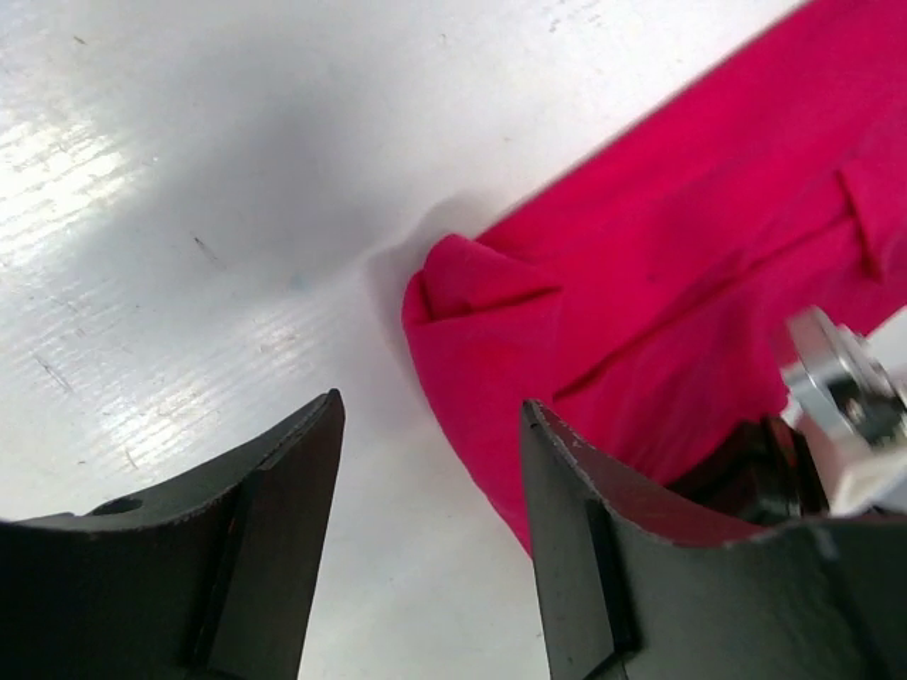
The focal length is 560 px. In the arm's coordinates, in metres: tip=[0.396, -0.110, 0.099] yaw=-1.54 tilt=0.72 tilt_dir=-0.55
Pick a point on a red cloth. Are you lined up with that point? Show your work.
Red cloth: at (625, 301)
Going straight down, the gripper lands at: (345, 330)
Gap right in the picture ≈ 0.143 m
Gap up in the picture ≈ 0.001 m
Picture right, in the arm's axes = (cos(yaw), sin(yaw)) = (cos(-1.54), sin(-1.54)) = (0.031, -1.000)
Picture up, in the arm's axes = (-sin(yaw), cos(yaw)) = (1.000, 0.031)
Move = gap right × picture right + gap up × picture up = 0.143 × (0.031, -1.000) + 0.001 × (1.000, 0.031) = (0.005, -0.143) m
Goal = tip + move = (0.396, -0.110) + (0.005, -0.143) = (0.401, -0.253) m
Distance to move = √(0.005² + (-0.143)²) = 0.143 m
Lined up (within 0.02 m)? 0.143 ≥ 0.02, so no
